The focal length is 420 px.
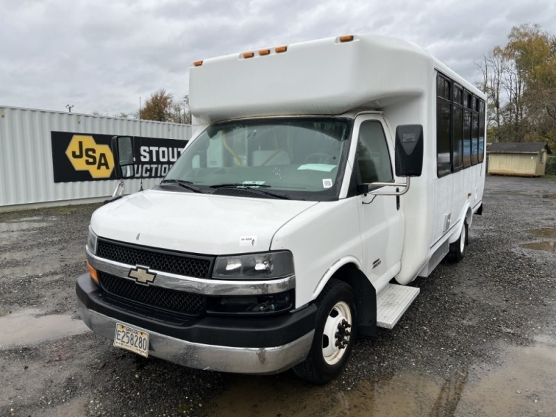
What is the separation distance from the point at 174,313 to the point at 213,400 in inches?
32.4

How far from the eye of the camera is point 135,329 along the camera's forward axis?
286cm

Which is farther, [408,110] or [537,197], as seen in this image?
[537,197]

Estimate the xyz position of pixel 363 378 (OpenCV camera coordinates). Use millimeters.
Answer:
(704, 1395, 3445)

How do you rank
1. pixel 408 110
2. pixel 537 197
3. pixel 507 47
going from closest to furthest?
pixel 408 110 → pixel 537 197 → pixel 507 47

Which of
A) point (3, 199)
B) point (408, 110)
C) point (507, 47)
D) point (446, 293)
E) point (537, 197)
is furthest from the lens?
point (507, 47)

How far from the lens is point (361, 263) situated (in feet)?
11.5

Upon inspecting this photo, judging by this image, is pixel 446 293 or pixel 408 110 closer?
pixel 408 110

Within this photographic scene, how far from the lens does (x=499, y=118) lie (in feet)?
136

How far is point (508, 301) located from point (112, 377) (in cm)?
456

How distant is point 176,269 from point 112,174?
1336 centimetres

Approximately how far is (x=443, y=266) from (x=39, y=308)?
577cm

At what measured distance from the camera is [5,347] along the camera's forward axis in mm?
4020

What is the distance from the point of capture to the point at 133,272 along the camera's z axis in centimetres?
289

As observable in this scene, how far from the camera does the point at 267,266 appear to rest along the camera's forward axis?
2578mm

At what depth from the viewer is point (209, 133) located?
4285mm

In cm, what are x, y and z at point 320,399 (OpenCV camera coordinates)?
(32, 143, 314)

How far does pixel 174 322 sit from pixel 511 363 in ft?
9.76

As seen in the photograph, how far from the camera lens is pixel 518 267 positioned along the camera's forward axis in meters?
6.59

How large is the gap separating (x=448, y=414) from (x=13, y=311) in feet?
15.5

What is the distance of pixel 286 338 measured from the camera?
261cm

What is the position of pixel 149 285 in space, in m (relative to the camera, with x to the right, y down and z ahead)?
(-0.87, 0.52, 2.82)

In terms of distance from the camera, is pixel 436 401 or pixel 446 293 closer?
pixel 436 401
